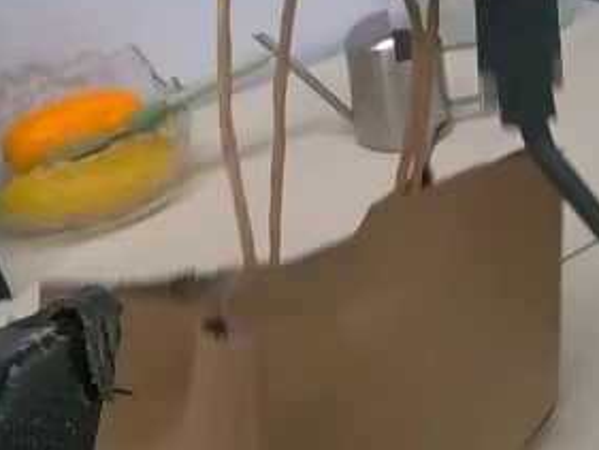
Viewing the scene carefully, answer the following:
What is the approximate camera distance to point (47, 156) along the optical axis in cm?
59.5

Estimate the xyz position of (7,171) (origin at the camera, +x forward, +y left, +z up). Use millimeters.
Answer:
(642, 219, 40)

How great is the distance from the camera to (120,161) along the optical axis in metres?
0.59

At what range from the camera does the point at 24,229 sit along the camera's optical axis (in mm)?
599

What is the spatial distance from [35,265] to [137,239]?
0.07 m

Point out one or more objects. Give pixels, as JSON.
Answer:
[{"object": "small metal cup", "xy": [401, 88]}, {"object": "clear glass bowl", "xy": [71, 131]}]

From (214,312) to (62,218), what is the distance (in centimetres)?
42.3

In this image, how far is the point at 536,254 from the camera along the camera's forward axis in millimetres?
286

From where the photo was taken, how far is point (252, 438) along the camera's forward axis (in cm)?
19.4

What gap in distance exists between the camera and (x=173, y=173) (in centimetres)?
62.0

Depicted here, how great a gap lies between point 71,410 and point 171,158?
0.54 metres

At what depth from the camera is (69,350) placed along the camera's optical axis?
0.09m

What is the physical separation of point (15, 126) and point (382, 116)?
278 millimetres

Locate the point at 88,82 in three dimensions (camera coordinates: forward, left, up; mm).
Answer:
(692, 171, 115)

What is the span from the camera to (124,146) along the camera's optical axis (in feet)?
1.94
